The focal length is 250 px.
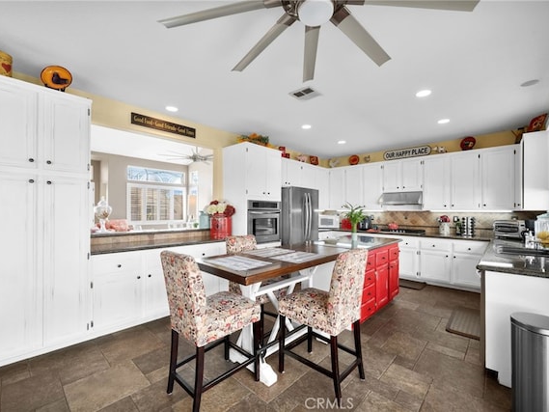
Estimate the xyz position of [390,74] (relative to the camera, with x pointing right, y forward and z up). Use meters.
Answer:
(1.15, 2.48, 1.30)

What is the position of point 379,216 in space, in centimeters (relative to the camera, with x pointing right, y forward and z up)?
(248, 585, -25)

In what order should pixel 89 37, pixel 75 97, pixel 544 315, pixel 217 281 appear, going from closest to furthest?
pixel 544 315 → pixel 89 37 → pixel 75 97 → pixel 217 281

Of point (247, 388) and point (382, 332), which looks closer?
point (247, 388)

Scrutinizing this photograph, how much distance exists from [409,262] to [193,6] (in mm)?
4974

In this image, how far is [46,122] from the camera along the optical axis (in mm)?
2415

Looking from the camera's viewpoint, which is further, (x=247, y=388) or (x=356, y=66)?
(x=356, y=66)

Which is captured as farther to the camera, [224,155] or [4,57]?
[224,155]

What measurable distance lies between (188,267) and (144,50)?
1.93m

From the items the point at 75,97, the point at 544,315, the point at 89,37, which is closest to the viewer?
the point at 544,315

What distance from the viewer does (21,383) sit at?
2.03 meters

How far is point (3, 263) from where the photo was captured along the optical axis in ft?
7.23

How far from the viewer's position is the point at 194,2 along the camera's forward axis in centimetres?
171

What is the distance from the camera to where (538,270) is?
1803 millimetres

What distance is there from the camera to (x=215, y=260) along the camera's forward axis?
6.97ft

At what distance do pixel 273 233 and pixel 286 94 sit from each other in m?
2.28

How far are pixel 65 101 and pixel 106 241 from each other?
162 centimetres

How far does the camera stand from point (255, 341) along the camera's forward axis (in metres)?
1.97

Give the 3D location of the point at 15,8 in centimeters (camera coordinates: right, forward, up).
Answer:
(-179, 179, 137)

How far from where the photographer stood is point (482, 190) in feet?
14.0

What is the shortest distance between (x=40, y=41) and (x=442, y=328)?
4.83 meters

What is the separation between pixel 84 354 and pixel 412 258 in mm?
4973

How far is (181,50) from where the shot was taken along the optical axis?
2193mm
